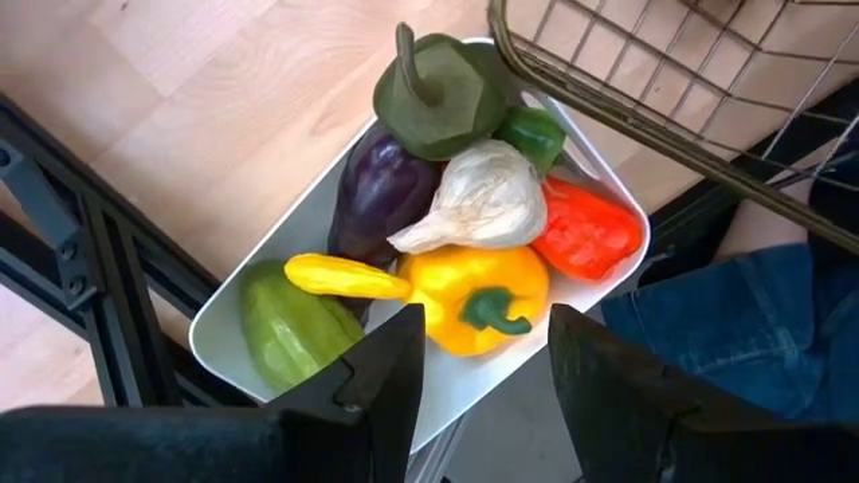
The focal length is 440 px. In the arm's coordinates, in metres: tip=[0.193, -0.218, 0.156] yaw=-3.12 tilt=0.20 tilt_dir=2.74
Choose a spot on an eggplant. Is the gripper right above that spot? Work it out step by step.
Eggplant: pixel (376, 188)
Spot straight below the gripper: (417, 203)
Gap right in the picture: about -0.017 m
Gap up in the picture: about 0.006 m
Picture right, in the arm's axes = (cos(yaw), sin(yaw)) = (cos(-3.12), sin(-3.12)) = (-1.000, -0.022)
Picture up, in the arm's axes = (-sin(yaw), cos(yaw)) = (0.022, -1.000)
Move = gap right * picture right + gap up * picture up = -0.017 * (-1.000, -0.022) + 0.006 * (0.022, -1.000) = (0.017, -0.006) m
New position = tip + move = (0.193, -0.218) + (0.017, -0.006) = (0.210, -0.224) m
Distance to move = sqrt(0.017^2 + (-0.006)^2) = 0.018 m
Lined up (within 0.02 m)? 0.018 < 0.02, so yes
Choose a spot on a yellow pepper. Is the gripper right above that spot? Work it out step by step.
Yellow pepper: pixel (478, 298)
Spot straight below the gripper: (417, 203)
Gap right in the picture: about 0.028 m
Gap up in the picture: about -0.049 m
Picture right, in the arm's axes = (cos(yaw), sin(yaw)) = (cos(-3.12), sin(-3.12)) = (-1.000, -0.022)
Picture up, in the arm's axes = (-sin(yaw), cos(yaw)) = (0.022, -1.000)
Move = gap right * picture right + gap up * picture up = 0.028 * (-1.000, -0.022) + (-0.049) * (0.022, -1.000) = (-0.029, 0.048) m
New position = tip + move = (0.193, -0.218) + (-0.029, 0.048) = (0.164, -0.170) m
Distance to move = sqrt((-0.029)^2 + 0.048^2) = 0.056 m
Lined up (within 0.02 m)? 0.056 >= 0.02, so no
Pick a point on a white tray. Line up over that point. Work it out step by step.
White tray: pixel (242, 352)
Spot straight below the gripper: (417, 203)
Gap right in the picture: about -0.090 m
Gap up in the picture: about -0.077 m
Picture right, in the arm's axes = (cos(yaw), sin(yaw)) = (cos(-3.12), sin(-3.12)) = (-1.000, -0.022)
Picture up, in the arm's axes = (-sin(yaw), cos(yaw)) = (0.022, -1.000)
Move = gap right * picture right + gap up * picture up = -0.090 * (-1.000, -0.022) + (-0.077) * (0.022, -1.000) = (0.088, 0.079) m
New position = tip + move = (0.193, -0.218) + (0.088, 0.079) = (0.281, -0.139) m
Distance to move = sqrt(0.088^2 + 0.079^2) = 0.118 m
Already lined up (within 0.02 m)? 0.118 >= 0.02, so no
